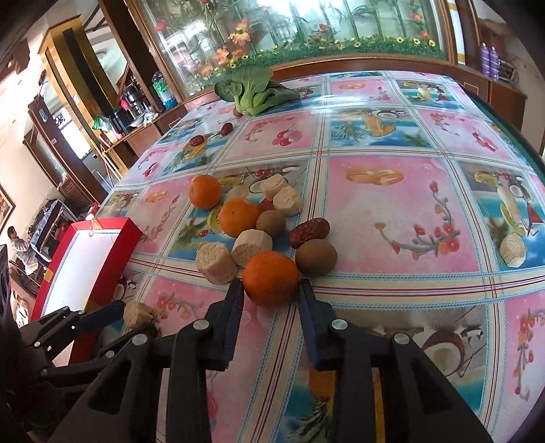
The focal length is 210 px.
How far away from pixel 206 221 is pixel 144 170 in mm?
298

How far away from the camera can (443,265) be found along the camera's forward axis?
103 mm

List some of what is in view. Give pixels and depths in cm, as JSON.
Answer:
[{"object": "glossy fruit-print tablecloth", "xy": [391, 211], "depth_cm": 14.3}]

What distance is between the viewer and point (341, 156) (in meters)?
0.199

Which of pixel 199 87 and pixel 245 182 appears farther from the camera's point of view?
pixel 199 87

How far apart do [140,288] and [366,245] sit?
8.12 inches

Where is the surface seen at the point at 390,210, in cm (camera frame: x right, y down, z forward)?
(9.4, -1.6, 14.4)

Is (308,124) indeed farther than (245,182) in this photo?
Yes

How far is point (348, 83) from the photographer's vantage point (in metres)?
0.338

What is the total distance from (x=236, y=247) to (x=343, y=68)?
120.2 centimetres

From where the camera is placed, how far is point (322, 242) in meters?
0.126

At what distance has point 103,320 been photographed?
5.28 inches

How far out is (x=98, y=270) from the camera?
214mm

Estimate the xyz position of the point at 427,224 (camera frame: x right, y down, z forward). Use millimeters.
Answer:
(118, -5, 125)

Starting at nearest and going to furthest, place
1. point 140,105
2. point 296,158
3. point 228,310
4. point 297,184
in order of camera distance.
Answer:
1. point 228,310
2. point 297,184
3. point 296,158
4. point 140,105

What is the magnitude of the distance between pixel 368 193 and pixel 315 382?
14.6cm

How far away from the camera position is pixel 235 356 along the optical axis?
0.374ft

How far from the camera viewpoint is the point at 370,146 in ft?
0.648
